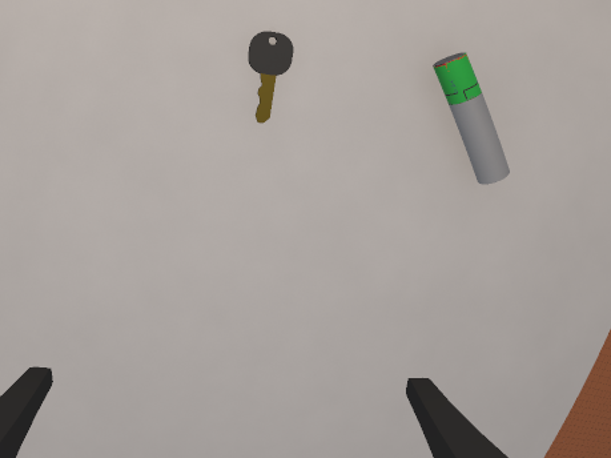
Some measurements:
### Depth of point (361, 394) from the viewer? A rough figure will do. Tell me briefly.
The z-distance from the camera to point (361, 394) is 308 mm.

### Is the battery located at (471, 117) nearer to the camera than point (345, 400), or the other way round? Use a full sentence.
When point (345, 400) and the battery located at (471, 117) are compared by distance to the camera, the closer is the battery located at (471, 117).

### the key located at (269, 67) vs point (513, 298), which is further away
Use a full sentence.
Of the key located at (269, 67) and point (513, 298), the one sitting further away is point (513, 298).

### Compared with point (565, 290), is point (88, 25) closer to the camera? Reply YES or NO.
YES

### What's the depth of point (143, 452) in this frame? A rough figure will do. Tell me briefly.
The camera sees point (143, 452) at a depth of 290 mm.

### Distance, the battery located at (471, 117) to the key located at (269, 67)? A rough figure will do. Use a full sentence.
The segment joining the battery located at (471, 117) and the key located at (269, 67) has a length of 100 mm.

### Camera distance of point (458, 205)? A rough figure will do. Tell me briefly.
Measured from the camera, point (458, 205) is 291 mm away.

